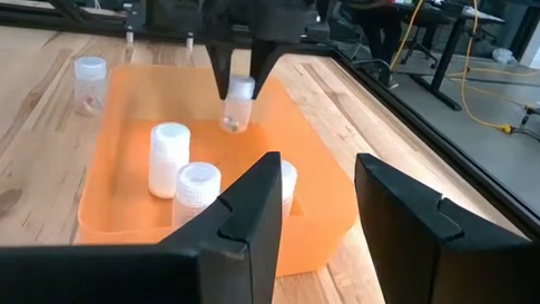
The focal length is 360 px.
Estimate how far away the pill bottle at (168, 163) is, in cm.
32.2
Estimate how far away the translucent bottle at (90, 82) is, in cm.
41.6
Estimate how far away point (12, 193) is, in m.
0.29
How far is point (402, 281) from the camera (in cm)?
7.3
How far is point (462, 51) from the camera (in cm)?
375.0
